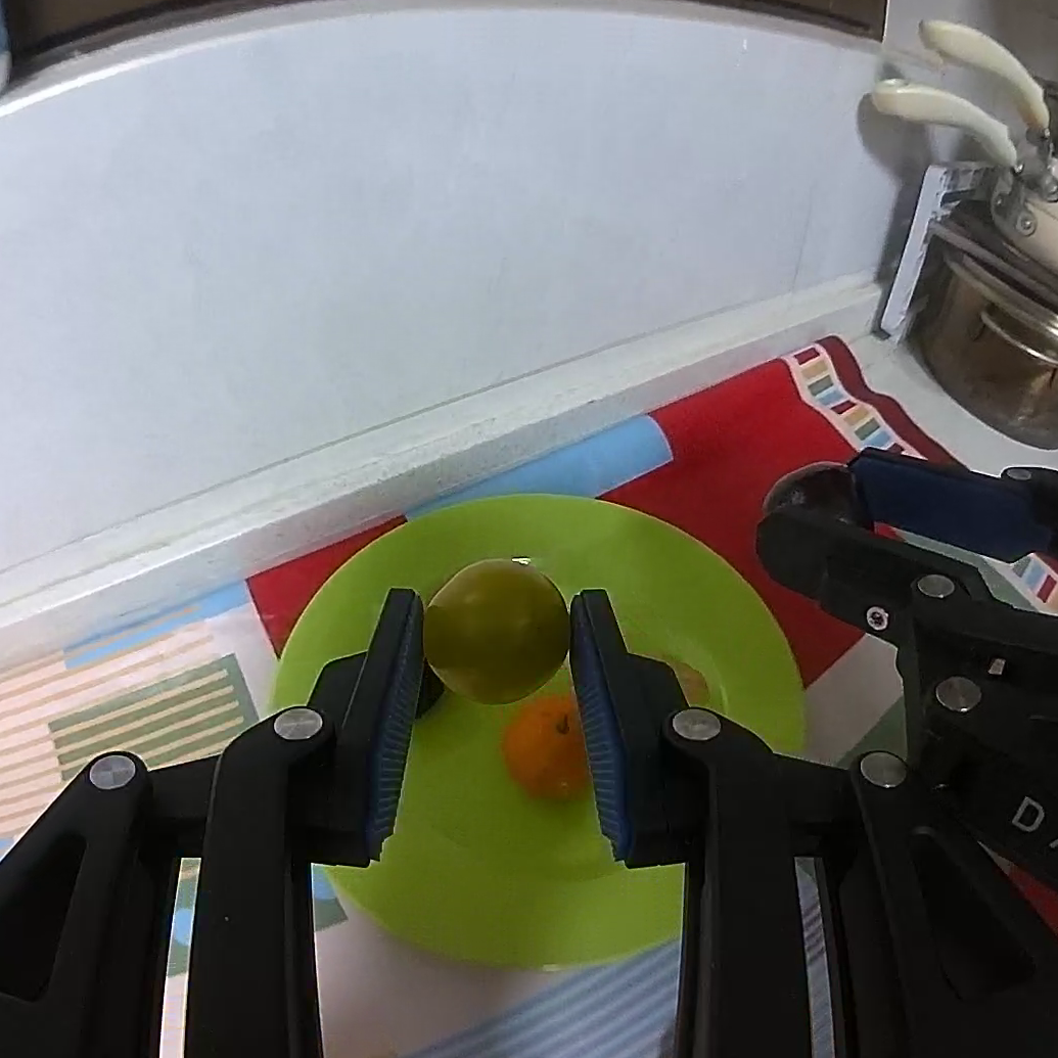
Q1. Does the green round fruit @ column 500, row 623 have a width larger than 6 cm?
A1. no

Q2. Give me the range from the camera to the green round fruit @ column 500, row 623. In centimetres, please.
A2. 10.9 cm.

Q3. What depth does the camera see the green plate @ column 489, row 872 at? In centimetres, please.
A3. About 18.8 cm from the camera.

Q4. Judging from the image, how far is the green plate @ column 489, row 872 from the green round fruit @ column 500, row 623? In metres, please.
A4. About 0.145 m.

